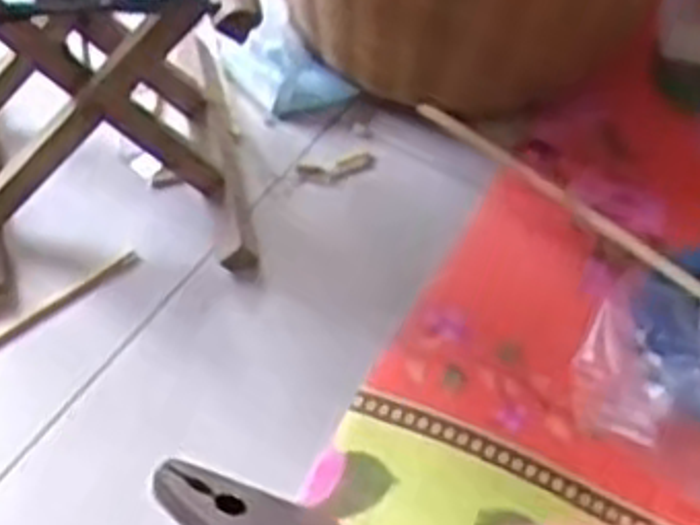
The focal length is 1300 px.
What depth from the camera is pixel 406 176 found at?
1.07 m

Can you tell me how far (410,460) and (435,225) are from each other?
256 mm

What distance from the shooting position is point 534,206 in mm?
1015

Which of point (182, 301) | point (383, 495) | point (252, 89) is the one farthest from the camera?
point (252, 89)

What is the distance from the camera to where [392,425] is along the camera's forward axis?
0.90 metres

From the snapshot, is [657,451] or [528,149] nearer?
[657,451]

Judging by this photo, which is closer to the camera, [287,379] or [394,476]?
[394,476]

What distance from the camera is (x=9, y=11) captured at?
34.81 inches

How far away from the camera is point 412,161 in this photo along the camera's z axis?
1072 mm

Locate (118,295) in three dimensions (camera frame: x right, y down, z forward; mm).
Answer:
(-172, 24, 954)

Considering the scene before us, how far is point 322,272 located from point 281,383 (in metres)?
0.10

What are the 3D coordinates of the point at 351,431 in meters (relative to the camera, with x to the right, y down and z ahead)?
(0.000, 0.117, 0.904)

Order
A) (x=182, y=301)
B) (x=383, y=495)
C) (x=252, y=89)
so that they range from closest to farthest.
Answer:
(x=383, y=495) < (x=182, y=301) < (x=252, y=89)

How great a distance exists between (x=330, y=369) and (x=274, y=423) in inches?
2.41

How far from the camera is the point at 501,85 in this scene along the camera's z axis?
1.12m

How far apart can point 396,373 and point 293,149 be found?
0.755 ft

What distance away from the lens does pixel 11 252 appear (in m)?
0.97

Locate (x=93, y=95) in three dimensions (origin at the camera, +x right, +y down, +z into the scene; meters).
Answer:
(-0.183, -0.119, 0.915)

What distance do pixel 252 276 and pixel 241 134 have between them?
14.4 centimetres

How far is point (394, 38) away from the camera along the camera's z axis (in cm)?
102.6

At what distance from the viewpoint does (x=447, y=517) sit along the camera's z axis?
863 mm

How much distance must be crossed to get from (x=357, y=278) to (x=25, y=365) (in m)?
0.28

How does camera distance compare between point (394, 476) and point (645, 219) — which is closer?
point (394, 476)
